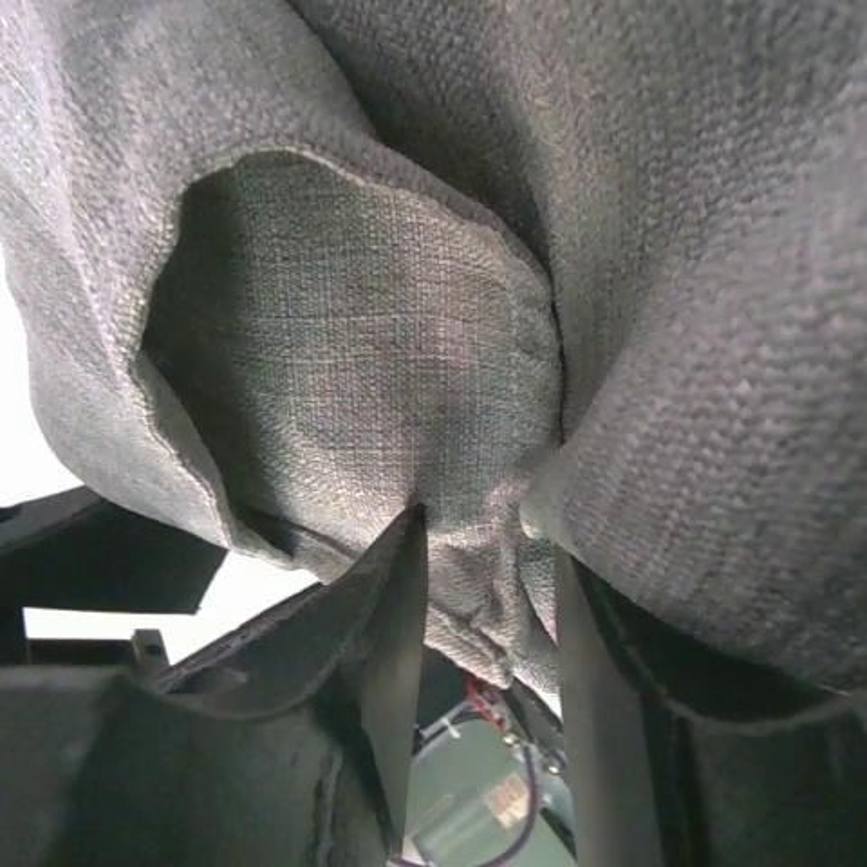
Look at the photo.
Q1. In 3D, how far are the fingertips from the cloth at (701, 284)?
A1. Roughly 8.2 centimeters.

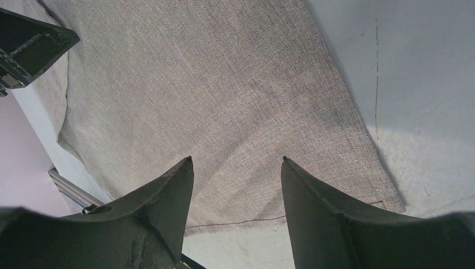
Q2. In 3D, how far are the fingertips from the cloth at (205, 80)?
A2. Roughly 8.0 centimeters.

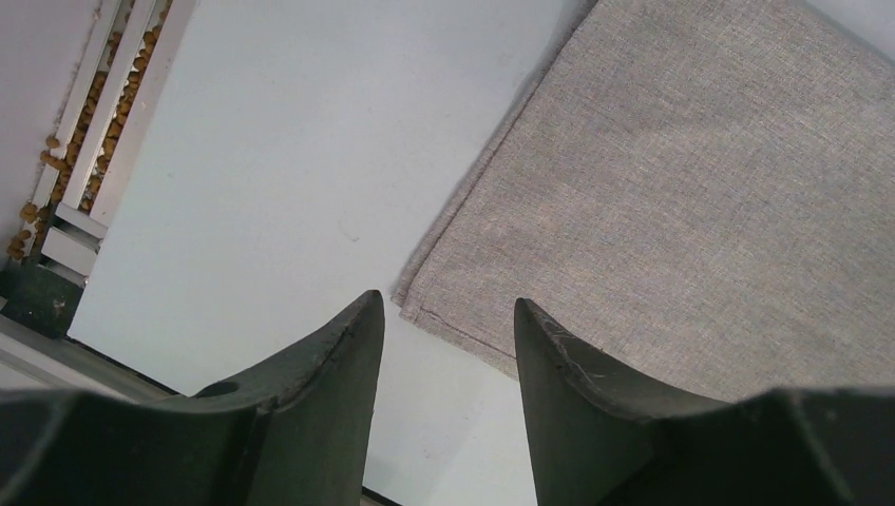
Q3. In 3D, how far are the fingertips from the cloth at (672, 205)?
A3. Roughly 17.2 centimeters.

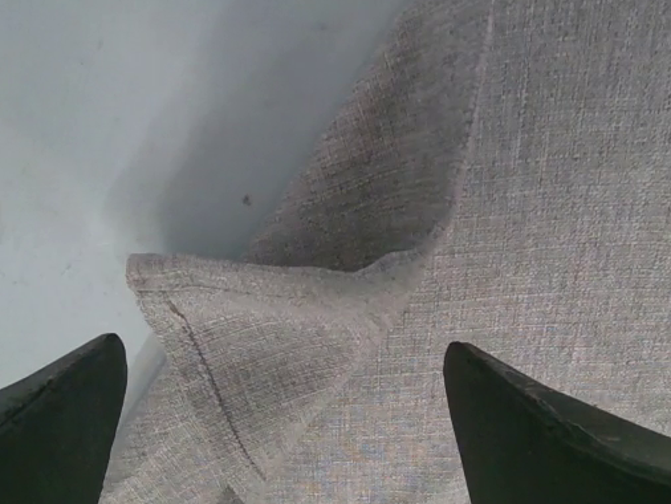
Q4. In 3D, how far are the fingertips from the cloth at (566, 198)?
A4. Roughly 9.0 centimeters.

